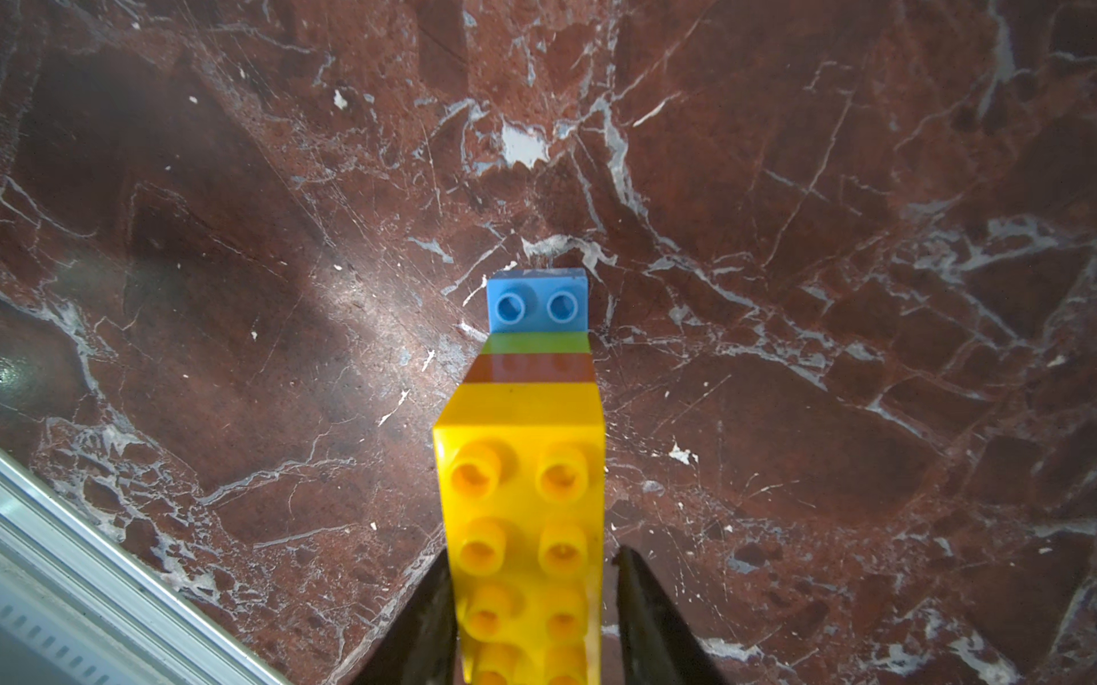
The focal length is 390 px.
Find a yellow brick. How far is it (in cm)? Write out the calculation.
Location: (520, 436)
Opposite edges: (446, 534), (602, 534)
Size in the image = 602 − 446 = 156 px
Physical size ≈ 3.0 cm
Distance from the camera = focal length × physical size / size in the image = 390 × 3.0 / 156 = 7.5 cm
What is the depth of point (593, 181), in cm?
16.3
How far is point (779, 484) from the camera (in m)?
0.200
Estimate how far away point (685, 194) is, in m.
0.163
